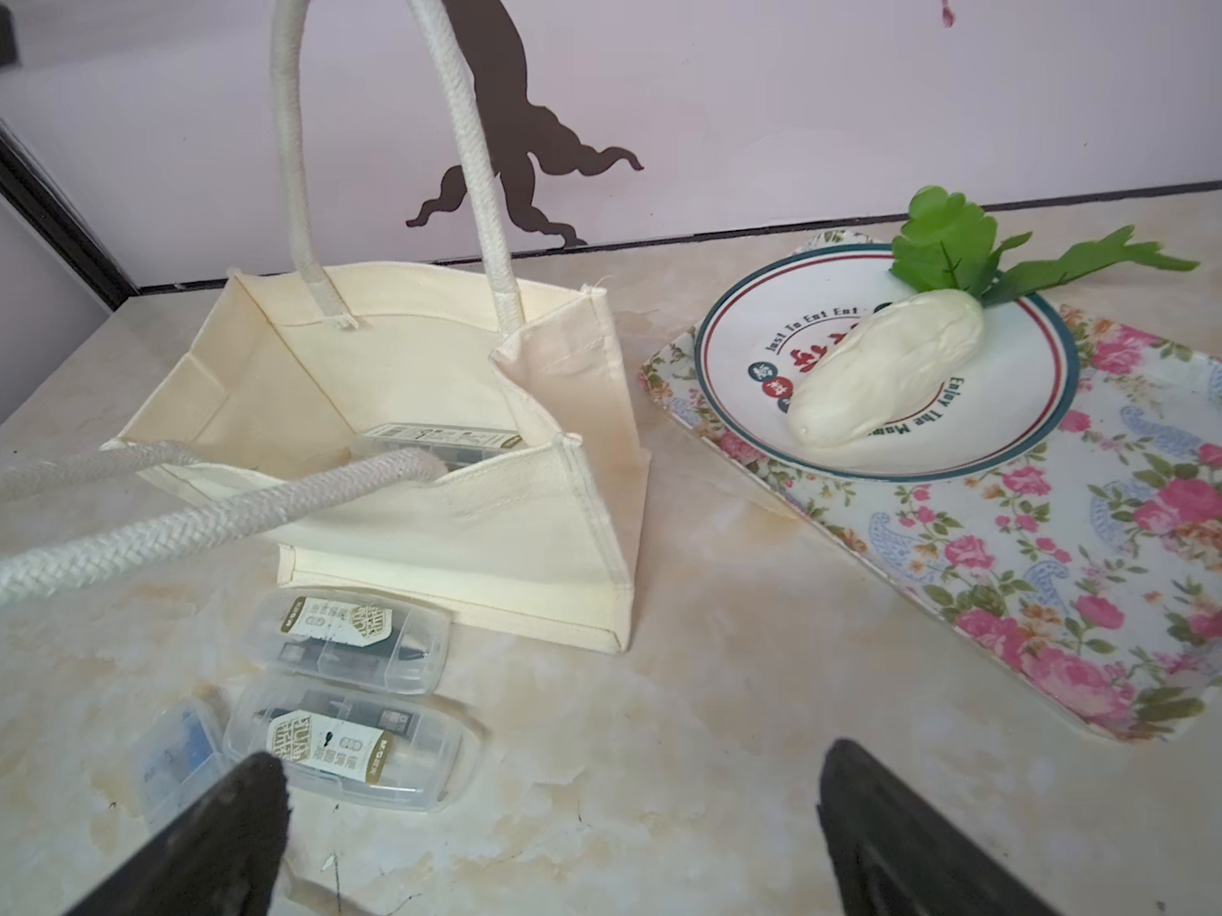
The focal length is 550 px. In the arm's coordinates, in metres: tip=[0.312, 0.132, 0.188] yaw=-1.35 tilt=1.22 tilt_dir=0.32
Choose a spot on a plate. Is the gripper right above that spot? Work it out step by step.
Plate: at (787, 313)
Where the gripper would land: (662, 912)
Error right in the image ≈ 0.129 m
Error up in the image ≈ 0.314 m
Image right, in the arm's axes = (cos(yaw), sin(yaw)) = (cos(-1.35), sin(-1.35)) = (0.219, -0.976)
Image up, in the arm's axes = (-sin(yaw), cos(yaw)) = (0.976, 0.219)
Move = error right × image right + error up × image up = 0.129 × (0.219, -0.976) + 0.314 × (0.976, 0.219) = (0.335, -0.057) m
Target = tip + move = (0.312, 0.132) + (0.335, -0.057) = (0.647, 0.075) m
Distance to move = √(0.335² + (-0.057)²) = 0.340 m
Lined up (within 0.02 m)? 0.340 ≥ 0.02, so no
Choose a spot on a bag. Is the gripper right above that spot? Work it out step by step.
Bag: at (326, 353)
Where the gripper would land: (662, 912)
Error right in the image ≈ -0.164 m
Error up in the image ≈ 0.248 m
Image right, in the arm's axes = (cos(yaw), sin(yaw)) = (cos(-1.35), sin(-1.35)) = (0.219, -0.976)
Image up, in the arm's axes = (-sin(yaw), cos(yaw)) = (0.976, 0.219)
Move = error right × image right + error up × image up = -0.164 × (0.219, -0.976) + 0.248 × (0.976, 0.219) = (0.206, 0.214) m
Target = tip + move = (0.312, 0.132) + (0.206, 0.214) = (0.518, 0.346) m
Distance to move = √(0.206² + 0.214²) = 0.297 m
Lined up (within 0.02 m)? 0.297 ≥ 0.02, so no
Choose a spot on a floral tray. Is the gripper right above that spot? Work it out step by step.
Floral tray: at (1118, 557)
Where the gripper would land: (662, 912)
Error right in the image ≈ 0.227 m
Error up in the image ≈ 0.120 m
Image right, in the arm's axes = (cos(yaw), sin(yaw)) = (cos(-1.35), sin(-1.35)) = (0.219, -0.976)
Image up, in the arm's axes = (-sin(yaw), cos(yaw)) = (0.976, 0.219)
Move = error right × image right + error up × image up = 0.227 × (0.219, -0.976) + 0.120 × (0.976, 0.219) = (0.167, -0.195) m
Target = tip + move = (0.312, 0.132) + (0.167, -0.195) = (0.479, -0.063) m
Distance to move = √(0.167² + (-0.195)²) = 0.257 m
Lined up (within 0.02 m)? 0.257 ≥ 0.02, so no
